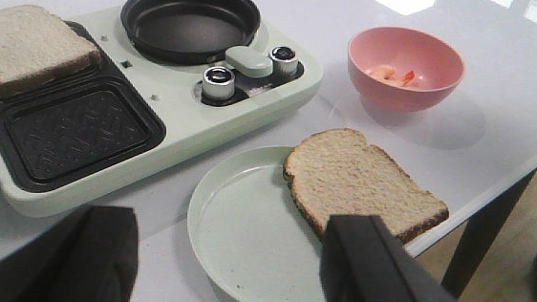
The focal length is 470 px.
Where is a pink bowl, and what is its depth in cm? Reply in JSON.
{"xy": [407, 50], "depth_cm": 61.0}
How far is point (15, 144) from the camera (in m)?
0.420
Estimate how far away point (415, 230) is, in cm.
40.8
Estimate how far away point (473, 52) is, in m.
0.682
